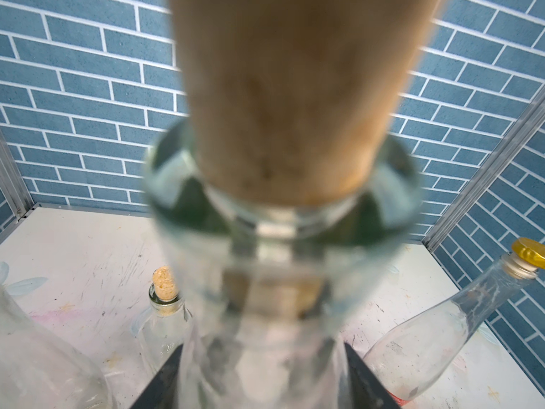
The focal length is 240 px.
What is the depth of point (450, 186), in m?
0.68
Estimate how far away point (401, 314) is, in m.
0.56
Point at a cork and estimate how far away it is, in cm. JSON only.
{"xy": [162, 279], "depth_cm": 19.6}
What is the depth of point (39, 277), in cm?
44.9
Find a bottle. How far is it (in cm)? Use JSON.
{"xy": [412, 354], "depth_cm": 30.1}
